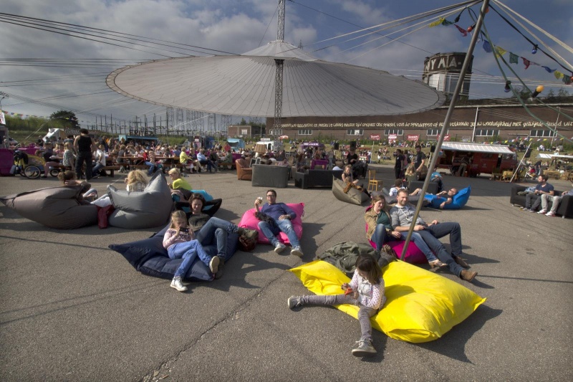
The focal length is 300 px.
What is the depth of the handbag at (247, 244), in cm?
483.2
